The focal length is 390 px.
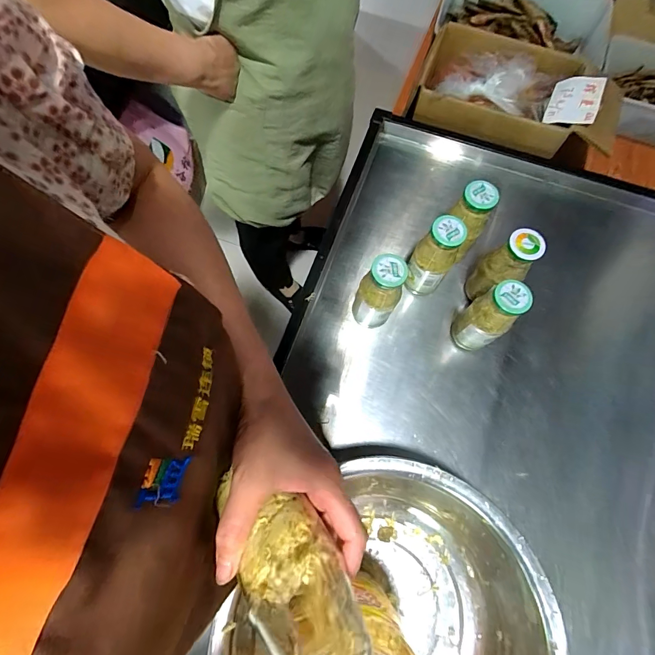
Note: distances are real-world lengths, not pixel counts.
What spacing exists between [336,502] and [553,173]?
0.768 meters

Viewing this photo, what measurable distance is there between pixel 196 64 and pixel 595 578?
0.937m

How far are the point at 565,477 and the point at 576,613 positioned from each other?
0.593ft

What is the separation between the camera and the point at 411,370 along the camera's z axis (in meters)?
0.639

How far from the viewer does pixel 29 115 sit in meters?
0.179

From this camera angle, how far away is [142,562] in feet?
0.555

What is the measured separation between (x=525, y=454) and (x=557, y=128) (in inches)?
23.76

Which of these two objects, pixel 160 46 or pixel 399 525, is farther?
pixel 399 525

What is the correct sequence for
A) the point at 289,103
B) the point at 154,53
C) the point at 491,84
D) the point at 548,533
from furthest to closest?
the point at 491,84 → the point at 289,103 → the point at 548,533 → the point at 154,53

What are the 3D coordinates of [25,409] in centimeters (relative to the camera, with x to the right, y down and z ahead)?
(-10.1, 2.7, 12.9)

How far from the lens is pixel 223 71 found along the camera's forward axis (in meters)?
0.586

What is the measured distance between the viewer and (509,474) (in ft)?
1.958

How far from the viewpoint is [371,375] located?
0.650 metres

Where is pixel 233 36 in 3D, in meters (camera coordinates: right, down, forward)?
(-0.139, -0.431, 0.572)

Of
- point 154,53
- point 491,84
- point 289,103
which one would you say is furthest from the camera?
point 491,84

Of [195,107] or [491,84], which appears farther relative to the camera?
[491,84]

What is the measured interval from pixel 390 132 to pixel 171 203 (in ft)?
2.037

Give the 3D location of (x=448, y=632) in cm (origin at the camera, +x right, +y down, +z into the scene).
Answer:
(16.7, 42.0, 53.2)

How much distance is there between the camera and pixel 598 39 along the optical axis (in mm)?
947

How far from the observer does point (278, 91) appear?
633 millimetres

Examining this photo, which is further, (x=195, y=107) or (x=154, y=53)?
(x=195, y=107)

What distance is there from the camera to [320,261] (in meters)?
0.673

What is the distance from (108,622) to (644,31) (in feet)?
4.483
